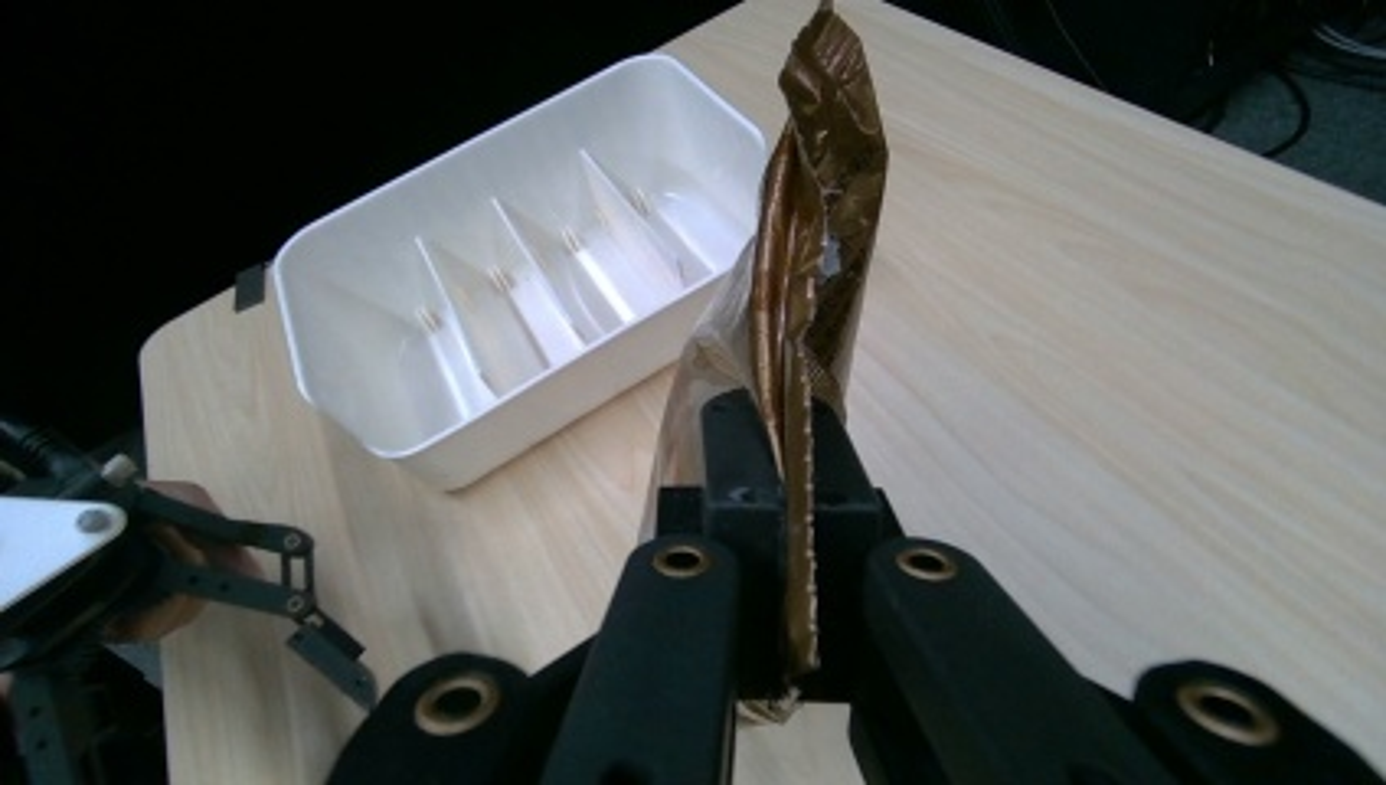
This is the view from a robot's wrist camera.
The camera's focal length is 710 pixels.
Need the white divided tray at (498, 289)'s length.

23.7 cm.

Determine whether the gold foil bag at (773, 335) or the white divided tray at (498, 289) is closer to the camera.

The gold foil bag.

Tell me the distance between the gold foil bag at (773, 335) and the white divided tray at (498, 289).

37.2 cm.

